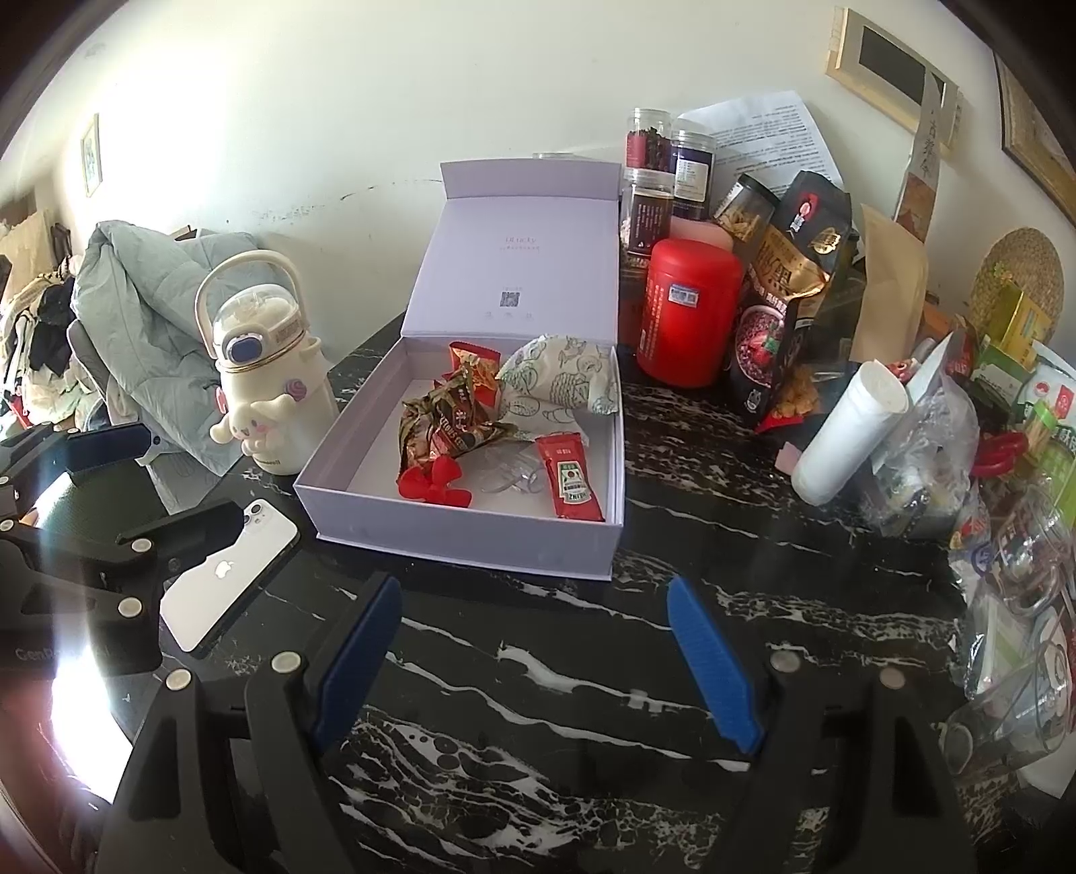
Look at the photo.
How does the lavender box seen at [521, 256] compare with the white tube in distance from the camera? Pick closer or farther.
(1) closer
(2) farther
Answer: (2) farther
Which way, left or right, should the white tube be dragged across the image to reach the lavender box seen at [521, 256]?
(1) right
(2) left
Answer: (2) left
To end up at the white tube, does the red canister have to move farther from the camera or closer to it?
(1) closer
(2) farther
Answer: (1) closer
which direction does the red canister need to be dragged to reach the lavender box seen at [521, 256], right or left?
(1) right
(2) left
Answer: (2) left
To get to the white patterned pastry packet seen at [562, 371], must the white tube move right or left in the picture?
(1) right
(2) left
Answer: (2) left
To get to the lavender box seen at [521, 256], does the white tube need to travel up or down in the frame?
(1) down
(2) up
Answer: (2) up
